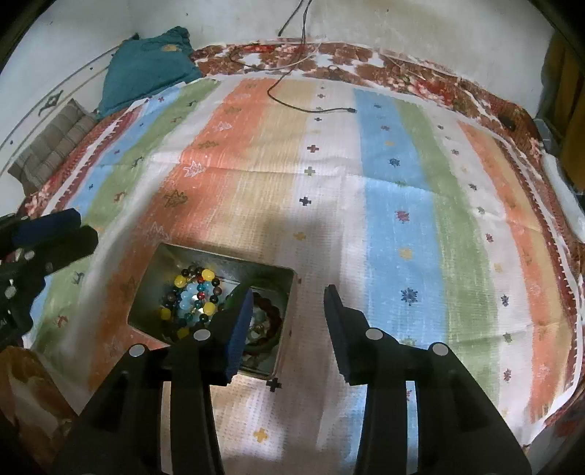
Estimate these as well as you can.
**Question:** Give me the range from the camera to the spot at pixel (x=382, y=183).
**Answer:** 318 millimeters from the camera.

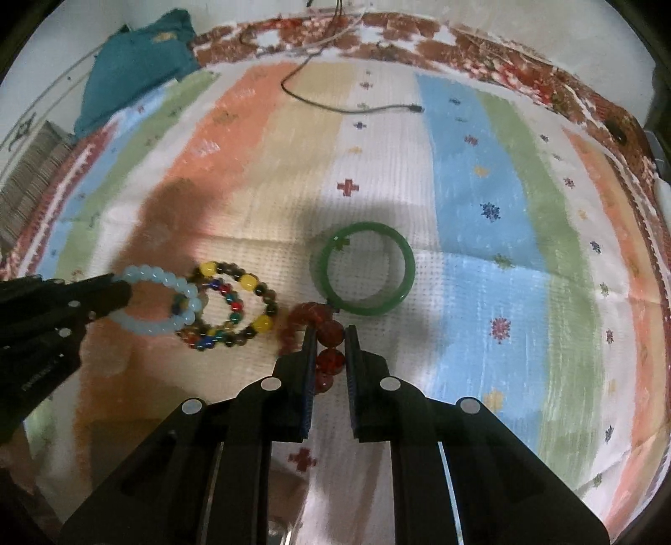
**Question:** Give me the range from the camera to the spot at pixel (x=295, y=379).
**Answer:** 84 millimeters from the camera.

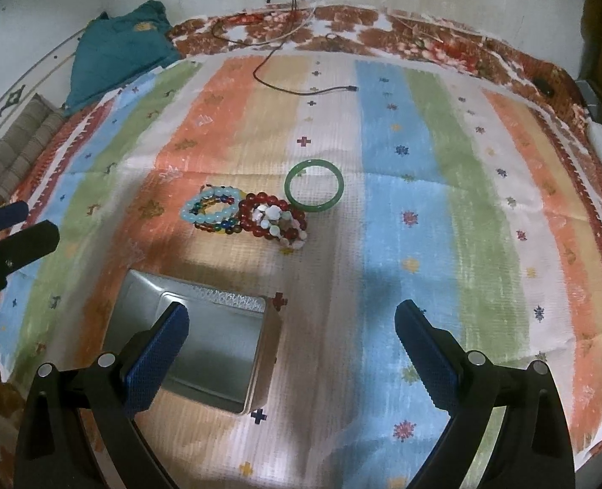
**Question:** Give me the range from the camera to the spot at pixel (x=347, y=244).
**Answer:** 278 millimeters from the camera.

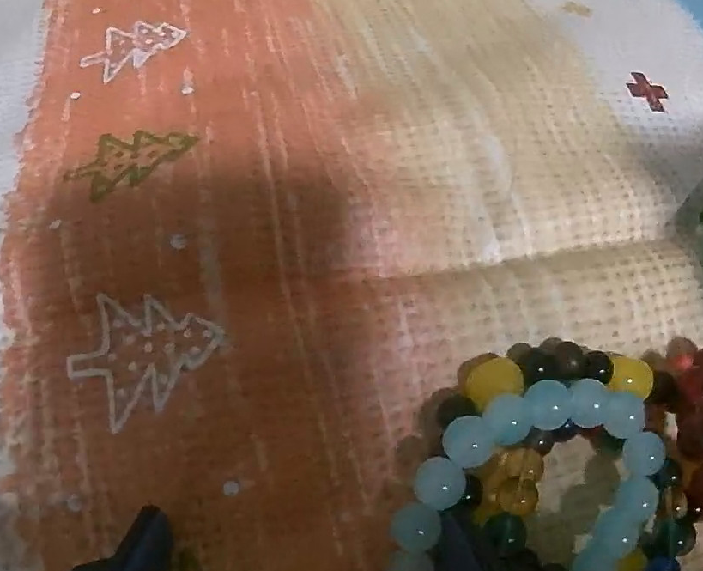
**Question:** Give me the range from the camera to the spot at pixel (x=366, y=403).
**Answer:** 122 millimeters from the camera.

